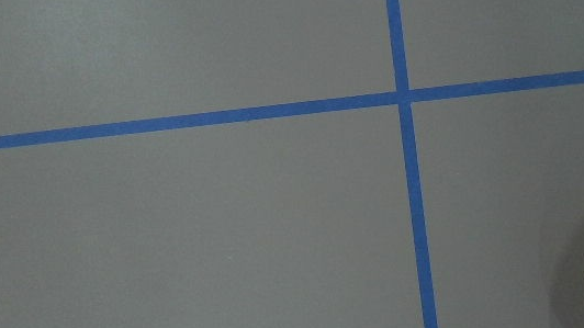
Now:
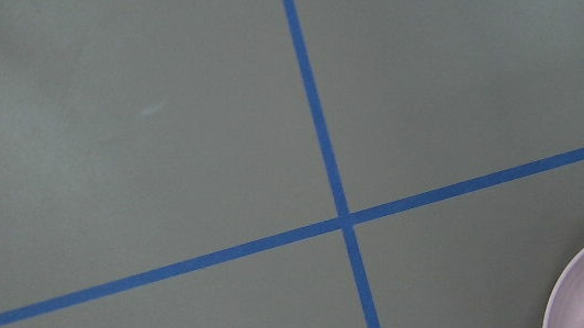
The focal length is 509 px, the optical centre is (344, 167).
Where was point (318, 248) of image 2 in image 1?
[371, 120]
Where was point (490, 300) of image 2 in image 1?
[542, 201]
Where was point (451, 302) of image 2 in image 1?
[502, 197]
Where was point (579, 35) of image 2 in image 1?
out of view
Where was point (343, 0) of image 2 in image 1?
out of view
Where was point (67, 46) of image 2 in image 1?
out of view
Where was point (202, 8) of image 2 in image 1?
out of view
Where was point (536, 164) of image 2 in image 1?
out of view
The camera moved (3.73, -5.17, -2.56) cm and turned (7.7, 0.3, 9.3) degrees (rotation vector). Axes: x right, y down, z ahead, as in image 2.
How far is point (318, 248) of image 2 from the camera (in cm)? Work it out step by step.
In image 1: (371, 120)
Lens distortion: small
Corrected for the turn = (371, 120) rotated by (-7.7, -0.3, -9.3) degrees = (366, 185)
Parallax in y = 185 − 248 = -63 px
Pixels from centre = 185 − 167 = 18 px
Depth = (focal length × move down − pixels from centre × move ahead) ÷ parallax = (509 × (-5.17) − 18 × (-2.56)) ÷ (-63) = (-2631.53 − (-46.08)) ÷ (-63) = -2585.45 ÷ (-63) = 41.0 cm
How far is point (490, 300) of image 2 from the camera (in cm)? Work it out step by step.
In image 1: (542, 201)
Lens distortion: small
Corrected for the turn = (542, 201) rotated by (-7.7, -0.3, -9.3) degrees = (550, 237)
Parallax in y = 237 − 300 = -63 px
Pixels from centre = 237 − 167 = 70 px
Depth = (focal length × move down − pixels from centre × move ahead) ÷ parallax = (509 × (-5.17) − 70 × (-2.56)) ÷ (-63) = (-2631.53 − (-179.2)) ÷ (-63) = -2452.33 ÷ (-63) = 38.9 cm
